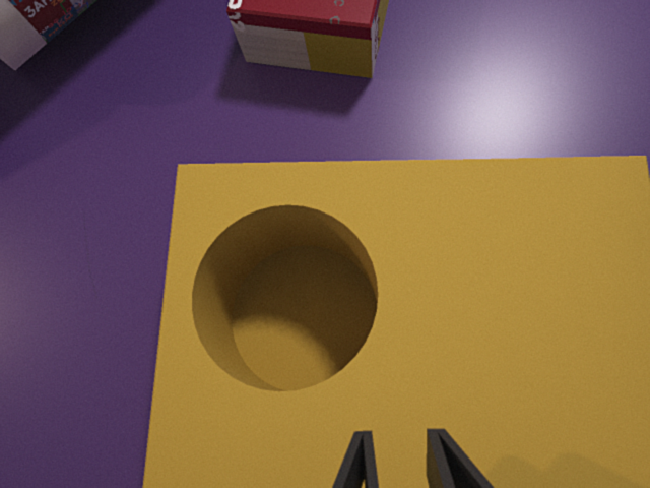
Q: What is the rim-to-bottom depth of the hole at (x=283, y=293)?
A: 4cm
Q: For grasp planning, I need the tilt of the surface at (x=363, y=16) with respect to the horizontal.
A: 0 deg
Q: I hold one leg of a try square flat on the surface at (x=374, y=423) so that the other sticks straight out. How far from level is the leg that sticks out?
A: 90 deg
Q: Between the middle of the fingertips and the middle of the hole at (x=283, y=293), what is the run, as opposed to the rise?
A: 4cm
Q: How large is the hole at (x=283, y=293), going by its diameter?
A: 5cm
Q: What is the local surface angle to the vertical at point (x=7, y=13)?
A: 5 deg
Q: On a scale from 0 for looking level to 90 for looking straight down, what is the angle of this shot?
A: 73 deg
